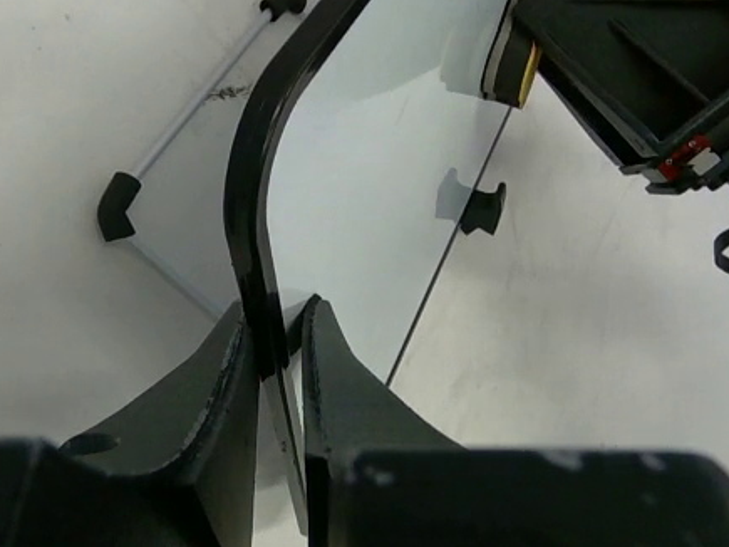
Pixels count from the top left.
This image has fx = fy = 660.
Prompt: Is the separation between the point at column 600, row 358 and the camera under 900 mm? Answer in JSON.
Response: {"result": true}

Prompt: Which is further into the scene, the point at column 36, row 329 or the point at column 315, row 390? Answer in JSON.
Response: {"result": "point at column 36, row 329"}

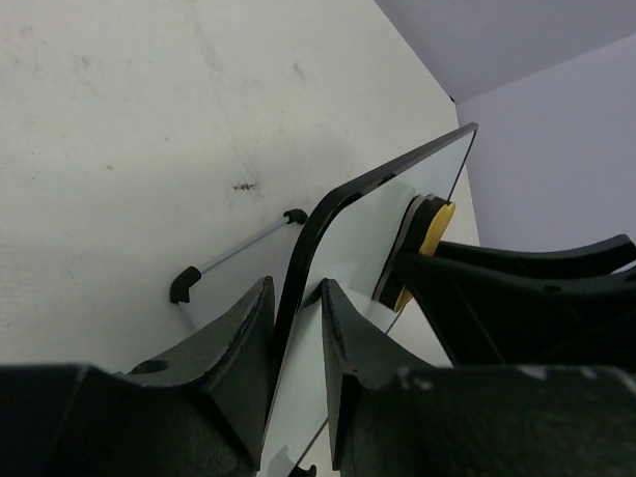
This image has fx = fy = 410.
Prompt: Is the separation between the point at column 419, row 203 and the camera under 500 mm? Answer in JSON.
Response: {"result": true}

Prompt: Which is further into the scene, the point at column 294, row 158 or the point at column 212, row 465? Answer in JSON.
Response: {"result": "point at column 294, row 158"}

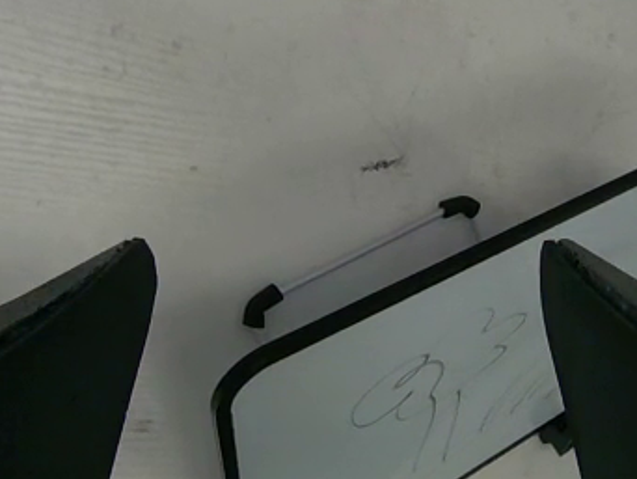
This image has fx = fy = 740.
Prompt: Is the separation between the point at column 466, row 386 and the camera under 500 mm? Answer in JSON.
Response: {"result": true}

Prompt: Which is further into the scene, the point at column 595, row 274 or the point at column 190, row 401? Answer in JSON.
Response: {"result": "point at column 190, row 401"}

